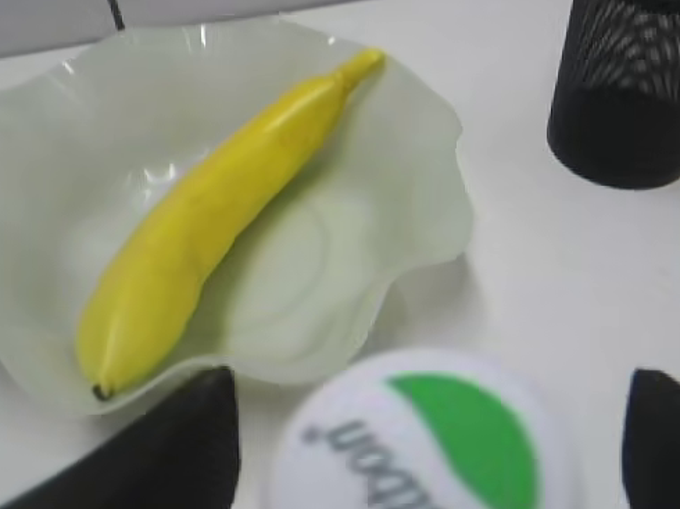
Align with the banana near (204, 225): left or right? left
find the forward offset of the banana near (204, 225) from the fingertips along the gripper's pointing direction 15.0 centimeters
